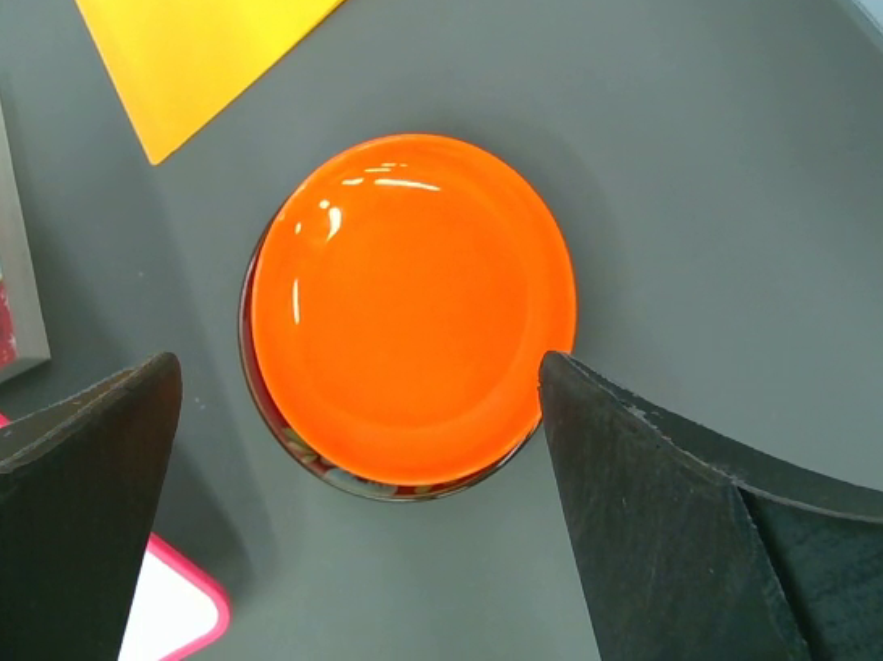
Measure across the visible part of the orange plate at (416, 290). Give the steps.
True size ~ 15.3 cm
Opposite edges: (340, 466), (481, 150)
Size in the image = sqrt((481 - 340)**2 + (466 - 150)**2) = 346 px
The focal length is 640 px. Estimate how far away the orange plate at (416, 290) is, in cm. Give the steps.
Depth = focal length * true size / size in the image = 640 * 15.3 / 346 = 28.3 cm
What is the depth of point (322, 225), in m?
0.303
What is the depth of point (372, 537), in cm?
29.6
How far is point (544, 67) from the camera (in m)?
0.284
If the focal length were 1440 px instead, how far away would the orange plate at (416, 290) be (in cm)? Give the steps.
Depth = focal length * true size / size in the image = 1440 * 15.3 / 346 = 63.7 cm
